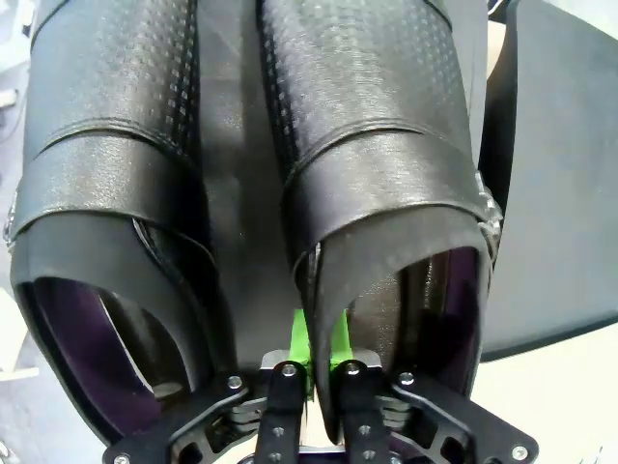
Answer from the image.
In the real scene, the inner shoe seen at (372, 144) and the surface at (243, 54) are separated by 4 inches, point to point.
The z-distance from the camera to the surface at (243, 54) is 6 inches.
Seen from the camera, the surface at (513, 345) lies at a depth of 9 inches.
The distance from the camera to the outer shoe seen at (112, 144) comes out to 3 inches.
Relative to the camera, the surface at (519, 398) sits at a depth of 12 inches.
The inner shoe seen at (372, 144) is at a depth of 4 inches.
